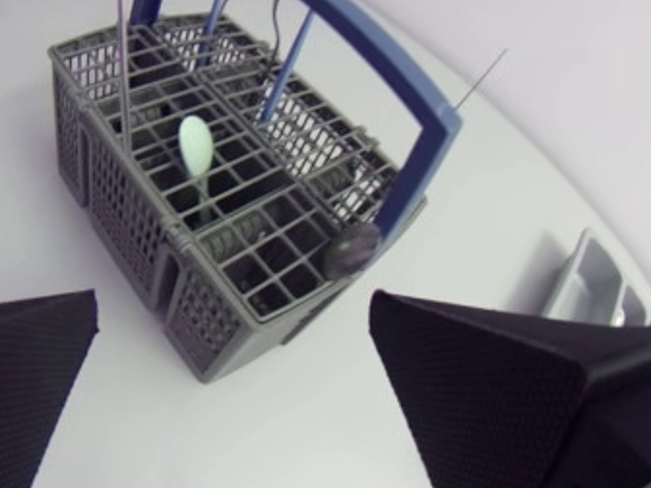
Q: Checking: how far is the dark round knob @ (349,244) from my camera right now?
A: ~7.7 in
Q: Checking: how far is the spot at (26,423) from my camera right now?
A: ~2.3 in
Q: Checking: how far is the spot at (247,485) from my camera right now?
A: ~9.7 in
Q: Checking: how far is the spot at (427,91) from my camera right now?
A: ~6.3 in
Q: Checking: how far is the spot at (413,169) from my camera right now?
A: ~6.9 in
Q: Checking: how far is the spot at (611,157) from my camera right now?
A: ~24.3 in
